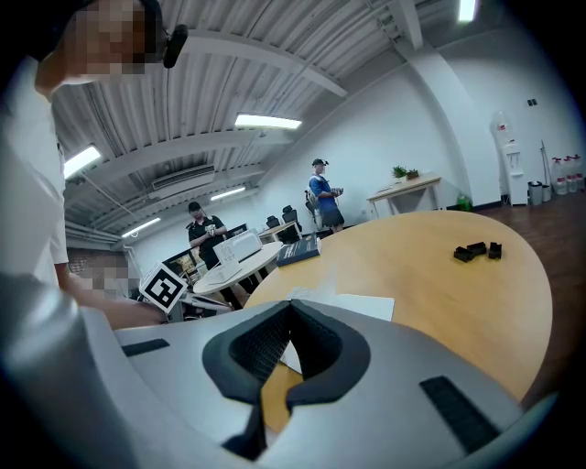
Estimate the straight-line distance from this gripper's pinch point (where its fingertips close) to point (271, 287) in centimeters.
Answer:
51.2

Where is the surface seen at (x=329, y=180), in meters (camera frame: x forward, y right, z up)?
(3.139, 0.910, 1.226)

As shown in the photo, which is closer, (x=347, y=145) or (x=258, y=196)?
(x=347, y=145)

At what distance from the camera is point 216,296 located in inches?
107.19

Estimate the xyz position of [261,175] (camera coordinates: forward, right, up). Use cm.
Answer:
(471.1, -107.5, 203.9)

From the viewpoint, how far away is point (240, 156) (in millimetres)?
3416

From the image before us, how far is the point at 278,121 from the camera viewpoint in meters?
1.782

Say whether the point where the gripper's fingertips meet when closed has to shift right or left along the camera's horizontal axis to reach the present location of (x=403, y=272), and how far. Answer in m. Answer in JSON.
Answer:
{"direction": "right", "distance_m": 0.308}

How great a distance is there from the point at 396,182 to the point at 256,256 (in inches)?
104.38

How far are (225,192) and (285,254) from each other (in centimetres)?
404.9

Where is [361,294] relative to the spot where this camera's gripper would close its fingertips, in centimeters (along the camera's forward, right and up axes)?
(20.7, 18.6, -10.7)

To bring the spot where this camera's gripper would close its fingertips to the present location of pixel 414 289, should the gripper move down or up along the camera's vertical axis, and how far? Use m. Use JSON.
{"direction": "down", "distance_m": 0.076}

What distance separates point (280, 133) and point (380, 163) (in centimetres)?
238.1

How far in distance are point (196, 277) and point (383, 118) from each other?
21.325ft

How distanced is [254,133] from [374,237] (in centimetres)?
306.7

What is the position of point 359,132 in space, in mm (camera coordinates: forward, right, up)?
(2164, 1314, 1922)

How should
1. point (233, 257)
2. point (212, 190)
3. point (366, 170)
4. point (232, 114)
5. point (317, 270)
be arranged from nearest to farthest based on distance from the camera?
1. point (317, 270)
2. point (233, 257)
3. point (232, 114)
4. point (366, 170)
5. point (212, 190)

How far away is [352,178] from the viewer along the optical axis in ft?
8.921

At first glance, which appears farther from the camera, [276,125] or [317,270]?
[276,125]

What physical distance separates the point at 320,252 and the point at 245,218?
15.732 feet

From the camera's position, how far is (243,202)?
16.601 feet

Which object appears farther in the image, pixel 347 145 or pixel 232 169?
pixel 232 169

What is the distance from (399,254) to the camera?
0.384 m

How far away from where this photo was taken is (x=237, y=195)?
15.684 ft

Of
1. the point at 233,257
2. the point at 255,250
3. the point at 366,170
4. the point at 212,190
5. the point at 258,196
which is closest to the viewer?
the point at 233,257

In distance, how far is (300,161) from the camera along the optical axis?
11.371 ft

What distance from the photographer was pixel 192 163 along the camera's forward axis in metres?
2.586
